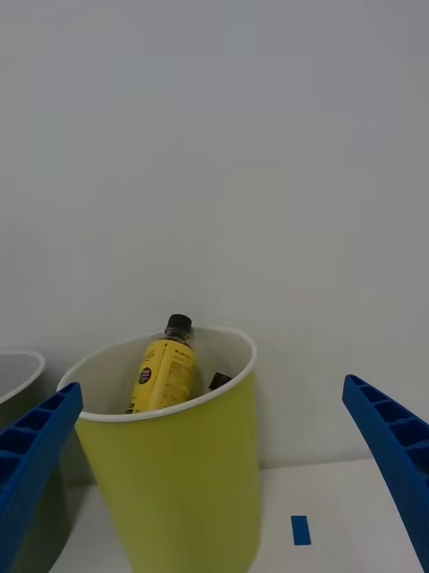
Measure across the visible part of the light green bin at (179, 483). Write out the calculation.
Actual size: about 17.0 cm
Edge pixels: (84, 452), (256, 448)
Size in pixels = sqrt((256 - 84)^2 + (452 - 448)^2) = 172 px
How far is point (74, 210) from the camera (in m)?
0.429
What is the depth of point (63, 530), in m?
0.432
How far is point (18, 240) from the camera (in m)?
0.440
